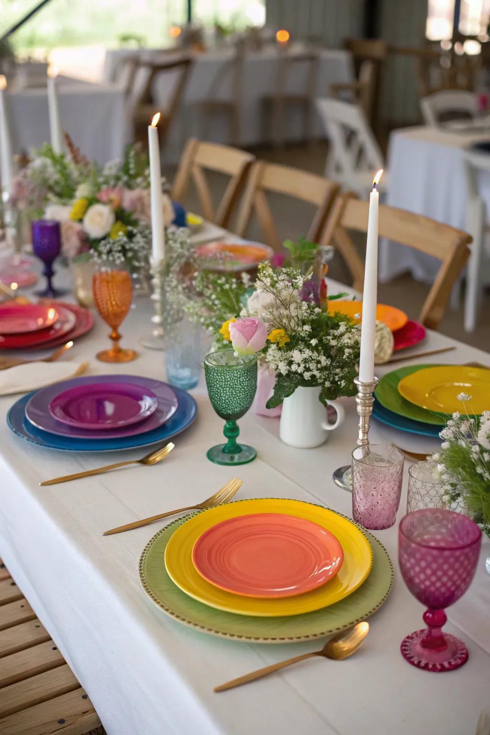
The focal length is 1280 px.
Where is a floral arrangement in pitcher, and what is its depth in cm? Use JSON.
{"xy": [283, 329], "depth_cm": 185.5}
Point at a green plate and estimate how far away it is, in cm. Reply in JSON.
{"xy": [252, 624], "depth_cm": 150.6}
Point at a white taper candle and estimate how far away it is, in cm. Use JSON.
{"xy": [369, 291], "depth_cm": 168.4}
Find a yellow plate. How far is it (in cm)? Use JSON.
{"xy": [265, 606], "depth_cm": 152.6}
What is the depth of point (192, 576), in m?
1.574
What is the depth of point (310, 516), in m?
1.701
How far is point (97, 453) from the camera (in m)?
1.921
